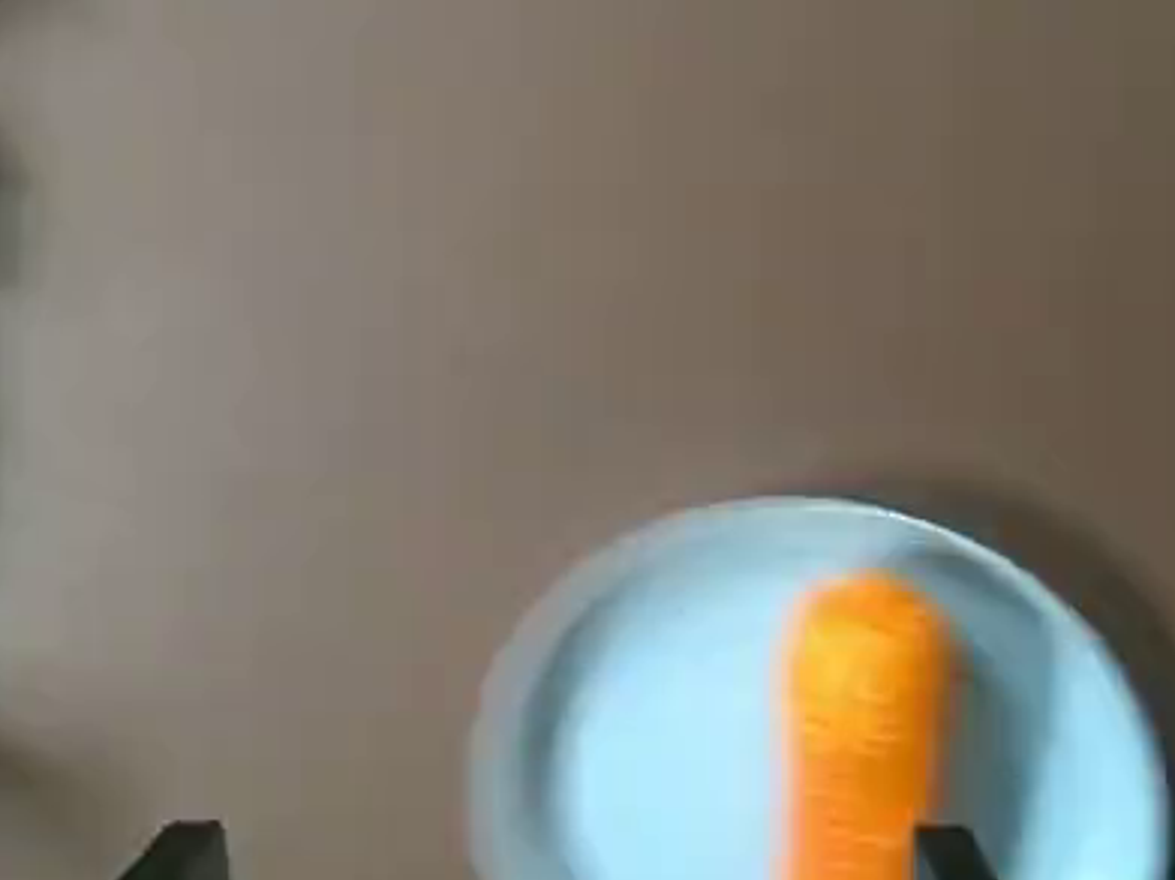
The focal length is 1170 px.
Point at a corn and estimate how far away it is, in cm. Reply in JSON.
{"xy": [854, 791], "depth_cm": 29.2}
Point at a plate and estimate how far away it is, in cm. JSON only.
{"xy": [608, 785], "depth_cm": 34.3}
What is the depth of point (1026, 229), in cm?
30.2
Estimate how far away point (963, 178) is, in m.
0.303
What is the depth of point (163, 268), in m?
0.342
